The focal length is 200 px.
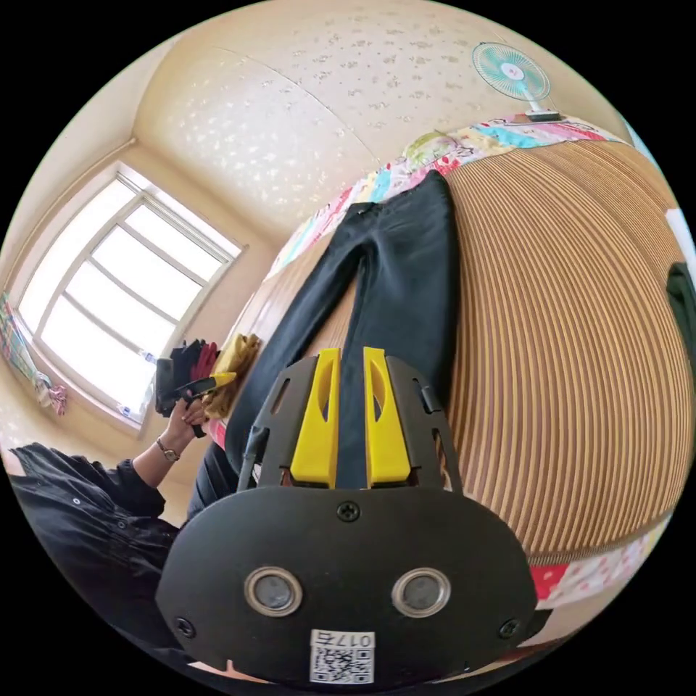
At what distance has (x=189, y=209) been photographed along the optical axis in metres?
1.170

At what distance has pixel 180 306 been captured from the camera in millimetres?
1350

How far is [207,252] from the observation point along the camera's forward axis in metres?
1.507

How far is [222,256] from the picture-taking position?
159.0 centimetres

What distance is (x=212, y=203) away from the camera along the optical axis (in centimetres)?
130.1

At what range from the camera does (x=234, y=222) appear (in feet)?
4.836
